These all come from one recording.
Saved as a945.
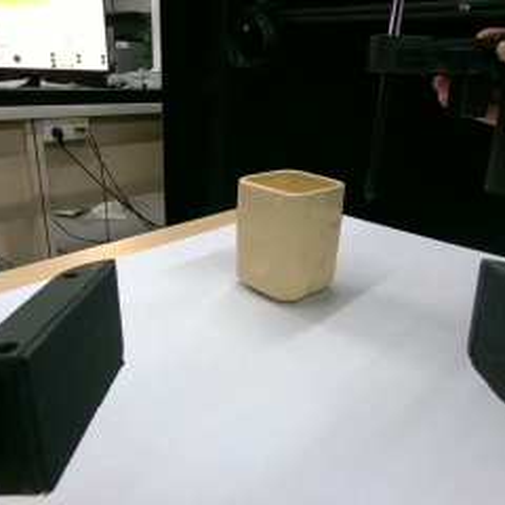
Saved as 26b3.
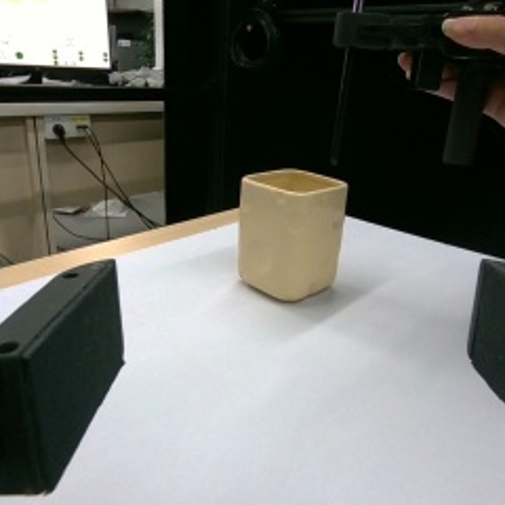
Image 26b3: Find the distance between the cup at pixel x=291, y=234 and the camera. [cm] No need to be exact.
Estimated at 41 cm.
